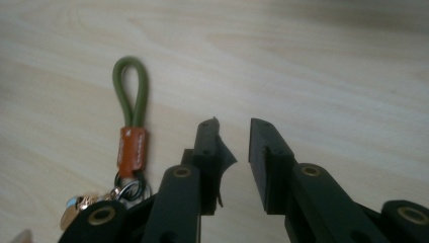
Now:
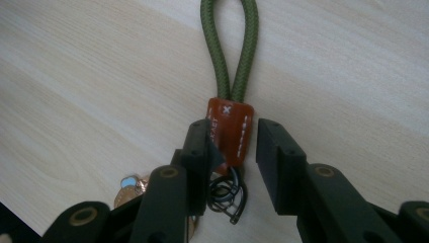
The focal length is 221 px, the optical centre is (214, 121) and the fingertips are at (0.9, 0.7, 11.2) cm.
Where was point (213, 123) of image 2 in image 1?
[121, 143]
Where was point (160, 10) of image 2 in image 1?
[93, 82]
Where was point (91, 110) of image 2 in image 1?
[49, 154]
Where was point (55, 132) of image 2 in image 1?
[21, 176]
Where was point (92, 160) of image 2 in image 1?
[47, 192]
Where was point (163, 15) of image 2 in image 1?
[95, 85]
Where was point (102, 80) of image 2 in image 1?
[58, 132]
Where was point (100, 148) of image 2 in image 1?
[53, 181]
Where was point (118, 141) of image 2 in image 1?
[66, 173]
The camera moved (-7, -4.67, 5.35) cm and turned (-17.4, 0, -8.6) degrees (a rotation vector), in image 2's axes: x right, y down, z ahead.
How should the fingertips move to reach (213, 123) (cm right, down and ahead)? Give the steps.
In image 1: (121, 143)
Lens distortion: small
Corrected for the turn = (121, 143) rotated by (17.4, 0, 8.6) degrees = (121, 61)
Parallax in x = 121 - 213 = -92 px
Pixels from centre = 121 - 214 = -93 px
Depth = (focal length × move right - pixels from centre × move ahead) / parallax = (221 × (-7) - (-93) × 5.35) / (-92) = (-1547 - (-497.55)) / (-92) = -1049.45 / (-92) = 11.4 cm
Right of the camera = (x - centre x) × depth / focal length = (213 - 214) × 11.4 / 221 = -0.1 cm
Down from the camera = (y - centre y) × depth / focal length = (123 - 121) × 11.4 / 221 = 0.1 cm
From the fingertips = (right, down, depth) - fingertips = (-0.1, 0.1, 11.4) - (0.9, 0.7, 11.2) = (-1.0, -0.6, 0.2) cm
Is that point where the fingertips would close? yes
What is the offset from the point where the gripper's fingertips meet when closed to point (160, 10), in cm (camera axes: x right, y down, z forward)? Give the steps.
In image 1: (93, 82)
Lens distortion: small
Corrected for the turn = (93, 82) rotated by (17.4, 0, 8.6) degrees = (92, -14)
Parallax in x = 92 - 160 = -68 px
Pixels from centre = 92 - 214 = -122 px
Depth = (focal length × move right - pixels from centre × move ahead) / parallax = (221 × (-7) - (-122) × 5.35) / (-68) = (-1547 - (-652.7)) / (-68) = -894.3 / (-68) = 13.2 cm
Right of the camera = (x - centre x) × depth / focal length = (160 - 214) × 13.2 / 221 = -3.2 cm
Down from the camera = (y - centre y) × depth / focal length = (10 - 121) × 13.2 / 221 = -6.6 cm
From the fingertips = (right, down, depth) - fingertips = (-3.2, -6.6, 13.2) - (0.9, 0.7, 11.2) = (-4.1, -7.3, 2.0) cm
Is that point where the fingertips would close? no
